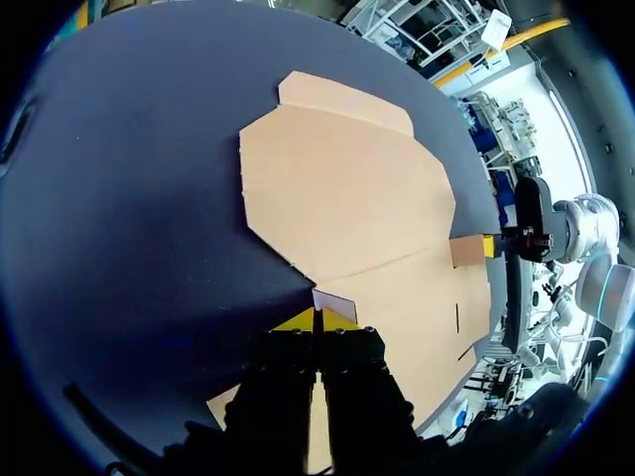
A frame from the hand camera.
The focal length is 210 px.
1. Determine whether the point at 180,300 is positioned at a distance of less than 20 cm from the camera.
yep
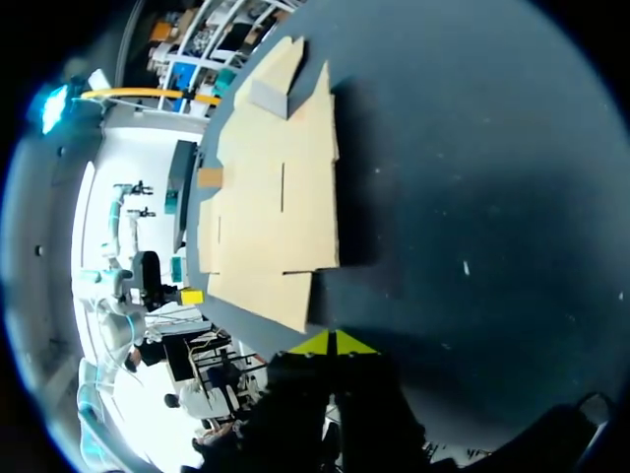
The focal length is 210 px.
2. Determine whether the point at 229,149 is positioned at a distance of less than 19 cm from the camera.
nope
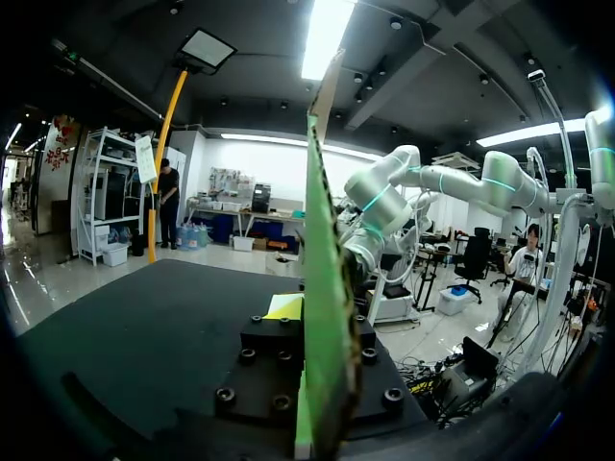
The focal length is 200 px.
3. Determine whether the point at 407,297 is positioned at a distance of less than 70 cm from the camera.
nope
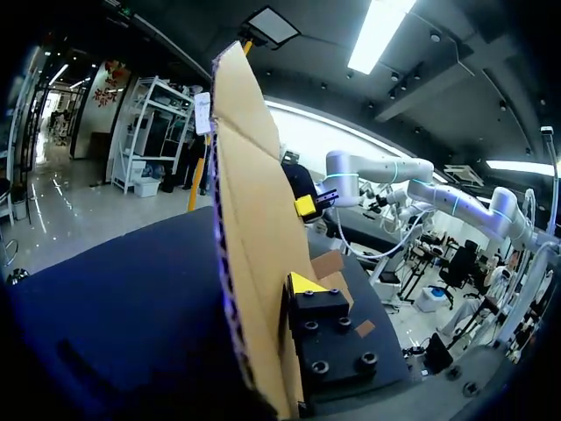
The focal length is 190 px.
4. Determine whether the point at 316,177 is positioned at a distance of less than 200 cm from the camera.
nope
